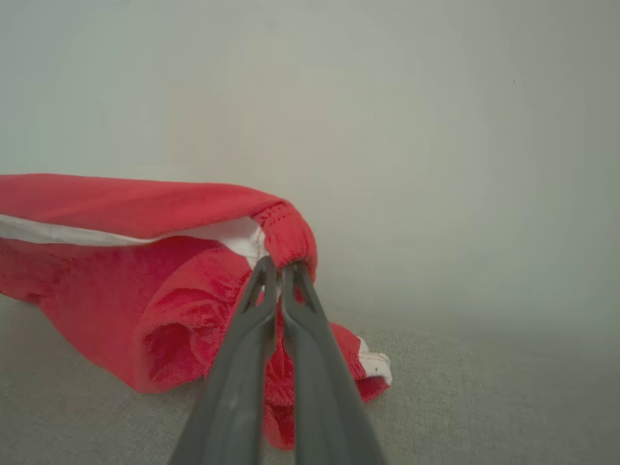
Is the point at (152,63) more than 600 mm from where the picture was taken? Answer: no
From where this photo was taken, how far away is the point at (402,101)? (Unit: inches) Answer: 10.6 in.
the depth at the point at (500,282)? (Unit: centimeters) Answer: About 30.0 cm from the camera.
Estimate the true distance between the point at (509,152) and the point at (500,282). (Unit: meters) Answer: Roughly 0.119 m in a straight line.
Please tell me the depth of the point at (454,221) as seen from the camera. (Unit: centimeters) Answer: About 29.4 cm from the camera.
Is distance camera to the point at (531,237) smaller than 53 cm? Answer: yes
